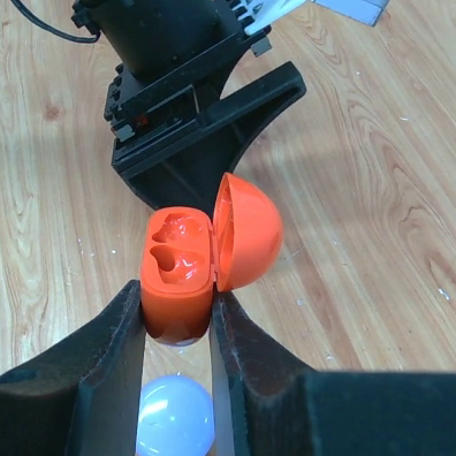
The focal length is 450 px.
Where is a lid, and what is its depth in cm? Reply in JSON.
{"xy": [249, 225], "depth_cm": 11.8}
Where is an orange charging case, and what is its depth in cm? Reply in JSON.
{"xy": [192, 251], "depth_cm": 13.0}
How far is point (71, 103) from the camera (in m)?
0.380
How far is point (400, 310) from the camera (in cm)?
30.1
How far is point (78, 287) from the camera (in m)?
0.297
